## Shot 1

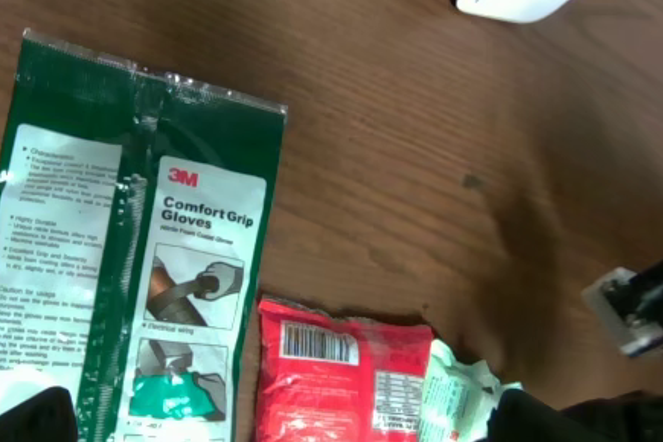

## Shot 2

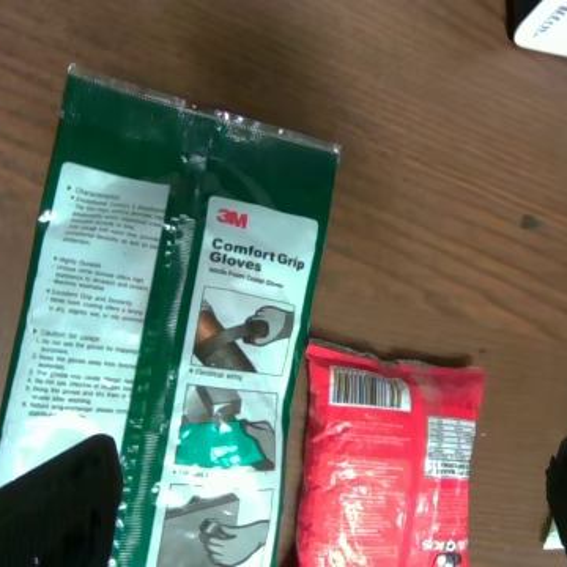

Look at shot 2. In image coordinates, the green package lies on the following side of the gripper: left.
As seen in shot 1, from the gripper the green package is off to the left.
